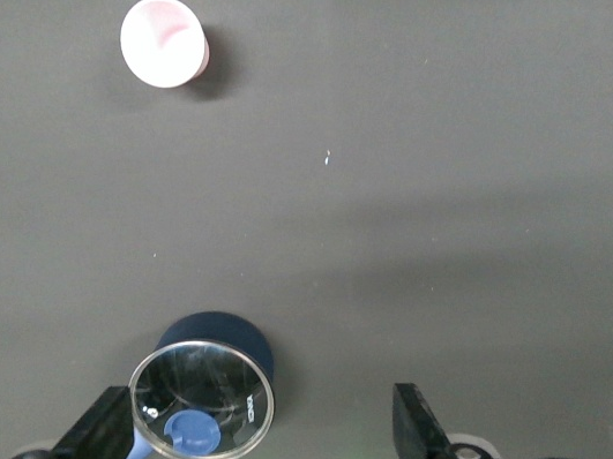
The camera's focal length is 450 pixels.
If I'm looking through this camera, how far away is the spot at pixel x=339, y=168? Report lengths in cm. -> 52.2 cm
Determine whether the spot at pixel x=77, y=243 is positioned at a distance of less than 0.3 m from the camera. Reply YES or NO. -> NO
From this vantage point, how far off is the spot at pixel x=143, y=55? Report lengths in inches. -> 16.6 in
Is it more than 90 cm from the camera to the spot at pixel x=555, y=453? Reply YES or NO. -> NO
